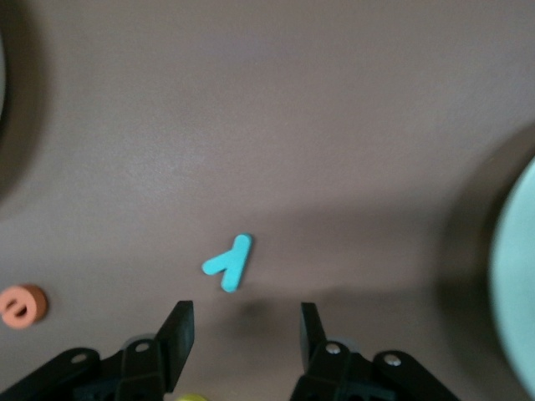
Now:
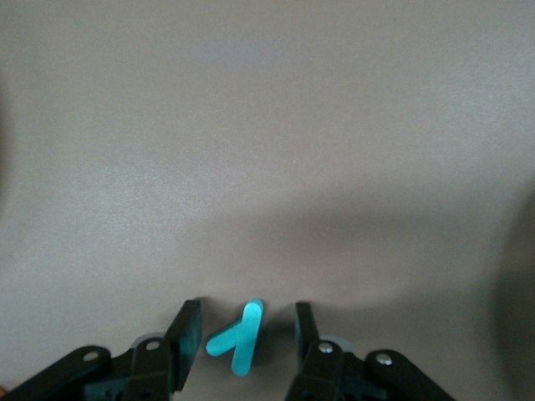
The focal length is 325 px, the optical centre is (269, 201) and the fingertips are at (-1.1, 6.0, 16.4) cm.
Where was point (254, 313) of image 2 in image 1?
[243, 243]
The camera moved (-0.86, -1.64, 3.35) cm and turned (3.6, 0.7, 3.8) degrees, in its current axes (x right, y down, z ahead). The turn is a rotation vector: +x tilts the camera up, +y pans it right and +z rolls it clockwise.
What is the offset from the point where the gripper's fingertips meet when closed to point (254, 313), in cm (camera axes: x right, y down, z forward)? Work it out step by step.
Same point in image 1: (243, 243)
Lens distortion: small
With the camera's turn undone = (243, 243) rotated by (-3.6, -0.7, -3.8) degrees = (242, 266)
Parallax in y = 266 − 313 = -47 px
Pixels from centre = 266 − 201 = 65 px
Depth = (focal length × move down − pixels from centre × move ahead) ÷ parallax = (325 × (-1.64) − 65 × 3.35) ÷ (-47) = (-533 − 217.75) ÷ (-47) = -750.75 ÷ (-47) = 16.0 cm
Right of the camera = (x − centre x) × depth ÷ focal length = (254 − 269) × 16.0 ÷ 325 = -0.7 cm
Down from the camera = (y − centre y) × depth ÷ focal length = (313 − 201) × 16.0 ÷ 325 = 5.5 cm
From the fingertips = (right, down, depth) − fingertips = (-0.7, 5.5, 16.0) − (-1.1, 6.0, 16.4) = (0.4, -0.5, -0.4) cm
Is that point where the fingertips would close? yes
